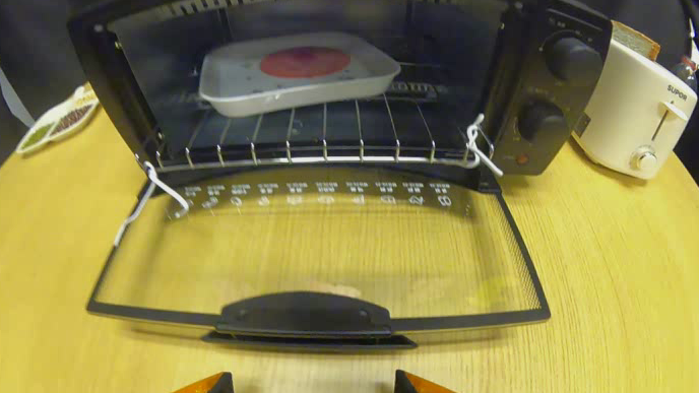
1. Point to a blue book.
The camera can't see the blue book from here.
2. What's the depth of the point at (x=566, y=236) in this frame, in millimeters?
231 millimetres
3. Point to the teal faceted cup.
I'd need a view that shows the teal faceted cup, and this one doesn't.
